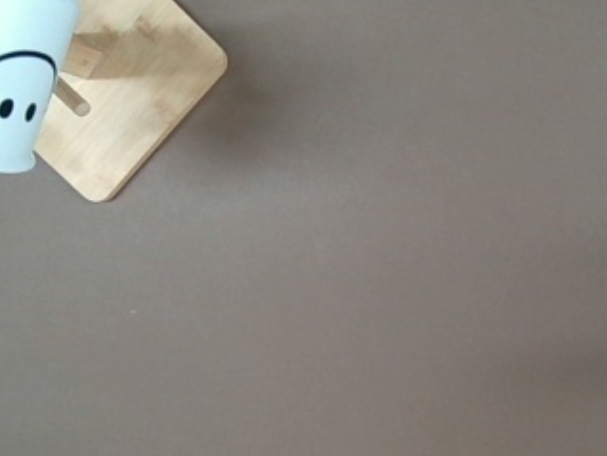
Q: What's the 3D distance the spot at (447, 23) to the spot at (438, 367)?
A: Approximately 27.1 centimetres.
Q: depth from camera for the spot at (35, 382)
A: Approximately 65.7 centimetres.
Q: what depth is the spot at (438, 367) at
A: Approximately 59.5 centimetres.
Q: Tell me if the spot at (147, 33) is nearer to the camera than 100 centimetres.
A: Yes.
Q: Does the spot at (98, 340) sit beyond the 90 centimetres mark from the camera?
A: No.
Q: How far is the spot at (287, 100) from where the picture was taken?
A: Approximately 60.8 centimetres.
